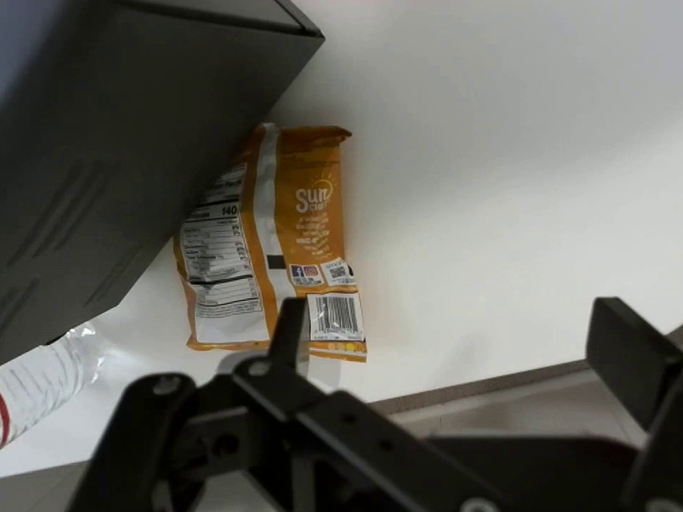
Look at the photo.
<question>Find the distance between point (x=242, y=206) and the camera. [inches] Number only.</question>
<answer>12.7</answer>
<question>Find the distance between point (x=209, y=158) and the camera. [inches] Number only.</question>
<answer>11.5</answer>
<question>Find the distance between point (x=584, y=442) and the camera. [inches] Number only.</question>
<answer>3.7</answer>
